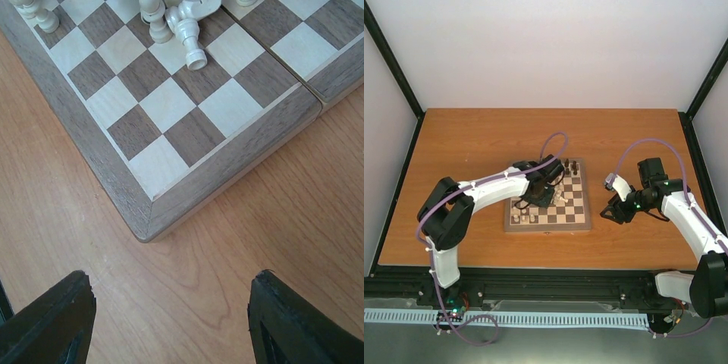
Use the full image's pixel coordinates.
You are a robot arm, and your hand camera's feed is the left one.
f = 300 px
Q: What's the camera's distance to the bare wooden table located at column 242, row 251?
A: 344 mm
B: 201 mm
A: B
Q: Distance of pixel column 224, row 233 from the lens?
A: 377 mm
B: 206 mm
A: B
Q: What depth does the camera see pixel column 313, row 151 at?
A: 52 mm
B: 204 mm
C: 407 mm
D: 103 mm
A: B
Q: For this image, determine the depth of pixel column 255, row 151.
A: 187 mm
B: 92 mm
A: A
Q: For this image, determine the depth of pixel column 199, row 23.
A: 211 mm
B: 455 mm
A: A
Q: How far does pixel column 344, row 242 lie from the point of view of this shot?
A: 283 mm
B: 190 mm
C: 420 mm
A: B
